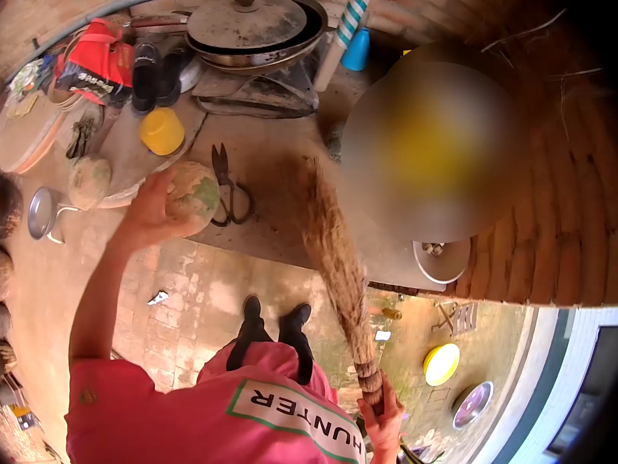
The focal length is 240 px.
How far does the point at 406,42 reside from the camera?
0.520m

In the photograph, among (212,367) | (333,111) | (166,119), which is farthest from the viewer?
(333,111)

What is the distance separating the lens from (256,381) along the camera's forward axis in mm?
263

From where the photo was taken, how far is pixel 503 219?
40.9 cm

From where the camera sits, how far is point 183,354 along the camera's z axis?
112.3cm

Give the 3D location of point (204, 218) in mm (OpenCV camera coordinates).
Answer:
(-191, -23, 405)

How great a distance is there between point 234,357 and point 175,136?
0.499 m

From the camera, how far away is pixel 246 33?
34.6 centimetres

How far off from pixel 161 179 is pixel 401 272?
52.4 centimetres

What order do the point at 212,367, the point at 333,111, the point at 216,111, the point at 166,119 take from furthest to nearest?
the point at 333,111 > the point at 216,111 > the point at 212,367 > the point at 166,119

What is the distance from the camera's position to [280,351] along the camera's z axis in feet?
1.588

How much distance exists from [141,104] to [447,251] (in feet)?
2.779

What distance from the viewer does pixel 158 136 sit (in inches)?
15.21

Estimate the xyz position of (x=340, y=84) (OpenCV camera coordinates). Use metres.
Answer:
(0.102, -0.415, 0.575)

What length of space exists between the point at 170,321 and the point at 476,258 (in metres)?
1.443

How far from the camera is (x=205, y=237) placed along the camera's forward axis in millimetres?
456

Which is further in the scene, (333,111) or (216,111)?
(333,111)

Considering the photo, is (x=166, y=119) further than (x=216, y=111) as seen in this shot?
No

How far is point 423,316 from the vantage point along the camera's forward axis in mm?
1420

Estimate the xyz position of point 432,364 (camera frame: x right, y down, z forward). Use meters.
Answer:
(0.850, 0.882, 1.252)

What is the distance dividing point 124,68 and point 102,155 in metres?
0.251

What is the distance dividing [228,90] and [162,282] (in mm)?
1143

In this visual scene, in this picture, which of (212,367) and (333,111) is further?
(333,111)
